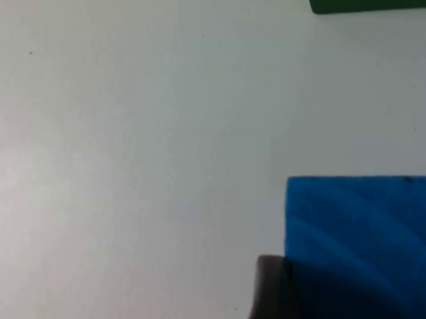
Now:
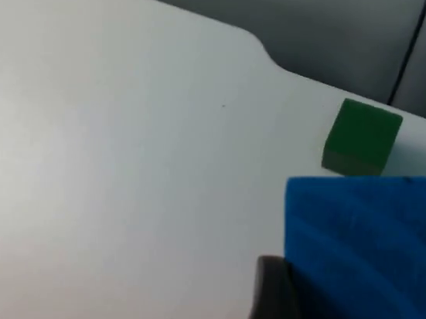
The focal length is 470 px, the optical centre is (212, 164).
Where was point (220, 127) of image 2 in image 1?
[86, 34]
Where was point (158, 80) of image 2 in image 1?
out of view
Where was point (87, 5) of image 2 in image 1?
out of view
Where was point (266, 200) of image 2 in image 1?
[222, 142]
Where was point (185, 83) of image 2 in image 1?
out of view
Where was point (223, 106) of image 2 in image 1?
out of view
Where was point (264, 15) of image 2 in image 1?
out of view
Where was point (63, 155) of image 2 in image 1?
out of view
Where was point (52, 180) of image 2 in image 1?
out of view
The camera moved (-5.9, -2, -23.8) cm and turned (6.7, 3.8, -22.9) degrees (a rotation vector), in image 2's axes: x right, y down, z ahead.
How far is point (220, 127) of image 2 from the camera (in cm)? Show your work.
Match in image 1: (86, 34)
Lens distortion: small
Without the rotation = (86, 34) rotated by (-6.7, -3.8, 22.9) degrees = (107, 45)
Shift in x = 107 - 220 = -113 px
Pixels from centre = 107 - 212 = -105 px
Depth = (focal length · move right - pixels from centre · move ahead) / shift = (470 · (-5.9) - (-105) · (-23.8)) / (-113) = (-2773 - 2499) / (-113) = -5272 / (-113) = 46.7 cm
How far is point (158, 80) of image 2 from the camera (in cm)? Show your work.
Match in image 1: out of view, so can't triangulate
Depth ≈ 49.7 cm
